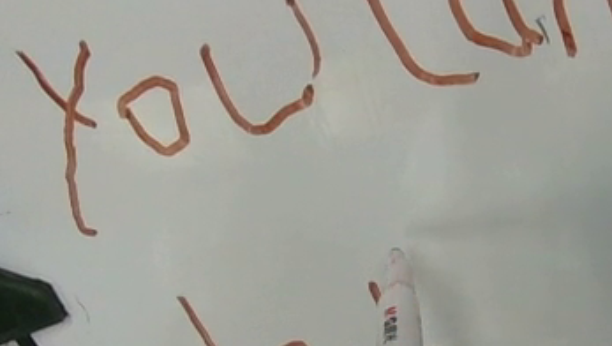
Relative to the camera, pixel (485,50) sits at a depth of 19.9 centimetres.
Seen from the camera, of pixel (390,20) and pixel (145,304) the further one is pixel (145,304).
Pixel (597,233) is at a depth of 21.3 centimetres.
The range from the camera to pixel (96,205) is 23.9 centimetres.
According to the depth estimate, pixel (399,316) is 16.8 centimetres from the camera.
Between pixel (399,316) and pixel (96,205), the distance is 11.2 centimetres.
